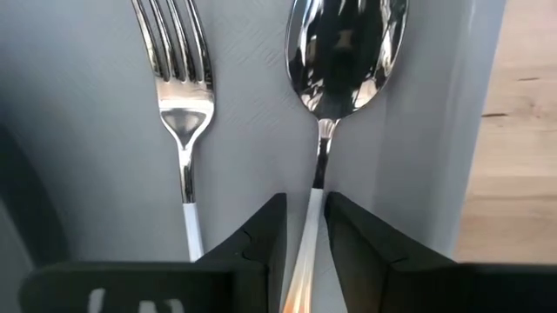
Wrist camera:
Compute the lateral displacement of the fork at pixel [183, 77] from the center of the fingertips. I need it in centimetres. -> Just about 4.5 cm left.
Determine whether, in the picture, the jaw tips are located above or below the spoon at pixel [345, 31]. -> In the picture, the jaw tips are below the spoon at pixel [345, 31].
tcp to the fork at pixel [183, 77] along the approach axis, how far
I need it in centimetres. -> Around 0.7 cm forward.
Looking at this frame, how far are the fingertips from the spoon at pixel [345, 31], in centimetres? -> Roughly 6.3 cm.
